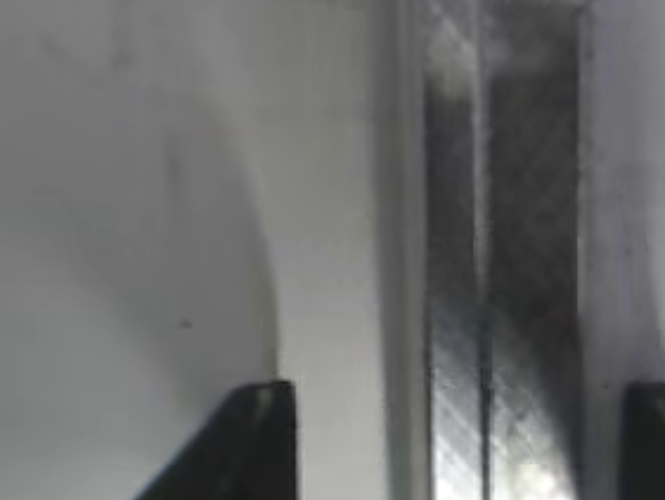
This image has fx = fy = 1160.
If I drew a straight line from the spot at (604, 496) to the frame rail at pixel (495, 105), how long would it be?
0.046 m.
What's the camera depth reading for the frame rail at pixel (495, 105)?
0.110 m.
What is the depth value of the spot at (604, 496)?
0.128 m.
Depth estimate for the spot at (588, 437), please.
0.125 m.
